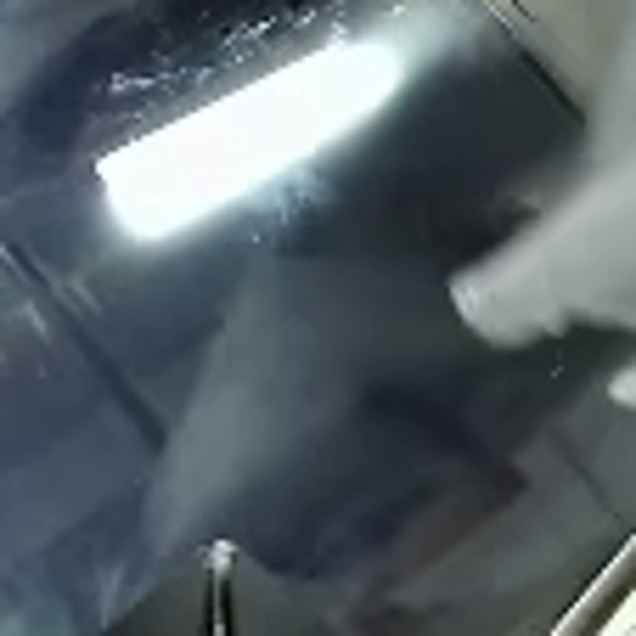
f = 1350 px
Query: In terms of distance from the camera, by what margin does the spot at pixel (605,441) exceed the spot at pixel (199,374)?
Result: 16.0cm.
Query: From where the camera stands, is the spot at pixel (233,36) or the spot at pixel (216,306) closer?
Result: The spot at pixel (216,306).
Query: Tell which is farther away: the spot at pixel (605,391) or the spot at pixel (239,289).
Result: The spot at pixel (605,391).
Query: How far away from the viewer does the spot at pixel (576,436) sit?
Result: 93.8cm.
